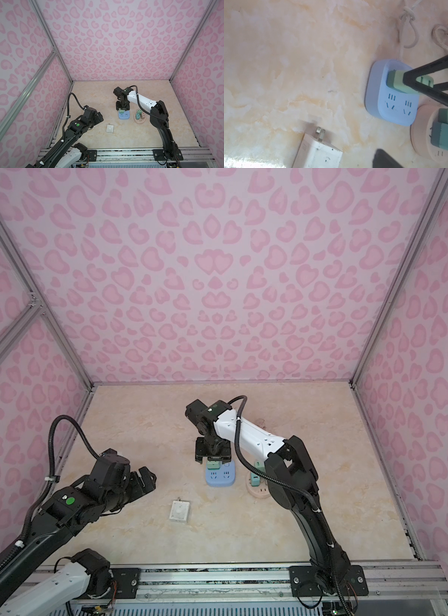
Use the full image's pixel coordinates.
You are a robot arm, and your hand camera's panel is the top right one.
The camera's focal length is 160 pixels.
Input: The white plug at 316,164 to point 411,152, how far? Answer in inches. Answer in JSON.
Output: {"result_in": 9.5}
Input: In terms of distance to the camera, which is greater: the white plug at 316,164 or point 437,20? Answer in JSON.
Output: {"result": "point 437,20"}
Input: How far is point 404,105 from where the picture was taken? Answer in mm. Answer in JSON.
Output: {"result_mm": 320}
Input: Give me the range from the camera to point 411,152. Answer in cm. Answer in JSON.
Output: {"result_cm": 38.8}
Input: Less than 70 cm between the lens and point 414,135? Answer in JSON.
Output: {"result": true}
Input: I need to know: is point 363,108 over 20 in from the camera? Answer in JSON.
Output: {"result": false}
